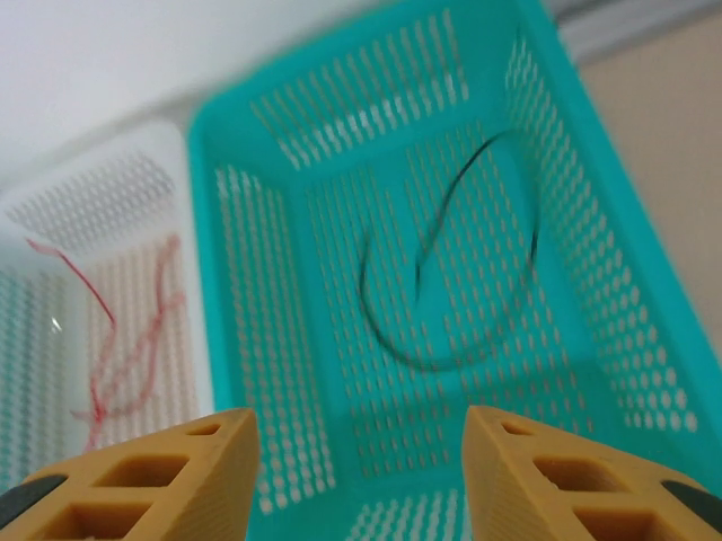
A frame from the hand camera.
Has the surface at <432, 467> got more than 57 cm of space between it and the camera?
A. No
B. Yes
A.

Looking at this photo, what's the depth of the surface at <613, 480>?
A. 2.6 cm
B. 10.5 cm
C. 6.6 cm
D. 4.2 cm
C.

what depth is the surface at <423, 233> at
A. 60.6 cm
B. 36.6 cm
B.

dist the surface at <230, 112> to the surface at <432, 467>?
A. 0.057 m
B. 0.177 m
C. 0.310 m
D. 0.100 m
C.

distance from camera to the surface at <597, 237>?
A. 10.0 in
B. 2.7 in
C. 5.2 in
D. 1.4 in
A.

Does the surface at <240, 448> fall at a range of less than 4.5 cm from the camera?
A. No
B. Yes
A.

